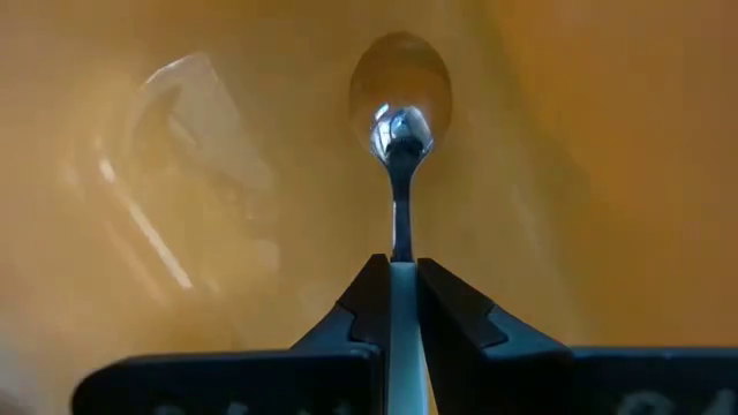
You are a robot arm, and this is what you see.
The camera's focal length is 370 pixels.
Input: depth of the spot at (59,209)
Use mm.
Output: Approximately 110 millimetres.
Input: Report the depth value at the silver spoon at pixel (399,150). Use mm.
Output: Approximately 107 millimetres.
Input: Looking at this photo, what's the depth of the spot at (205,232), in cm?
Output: Approximately 11.5 centimetres.
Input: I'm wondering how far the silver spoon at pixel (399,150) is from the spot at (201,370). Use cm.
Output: Approximately 8.3 centimetres.
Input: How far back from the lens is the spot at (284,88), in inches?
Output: Approximately 4.3 inches.
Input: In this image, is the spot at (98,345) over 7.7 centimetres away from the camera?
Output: Yes.
